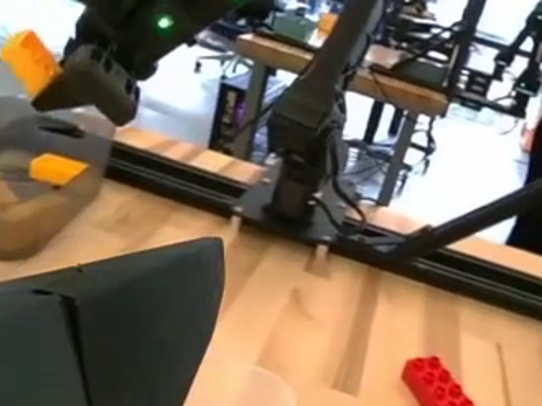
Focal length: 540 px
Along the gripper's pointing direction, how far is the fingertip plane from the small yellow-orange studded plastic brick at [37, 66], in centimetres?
Something like 26.8 cm.
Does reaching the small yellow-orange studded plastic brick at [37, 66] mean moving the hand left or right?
Left, judging by the image.
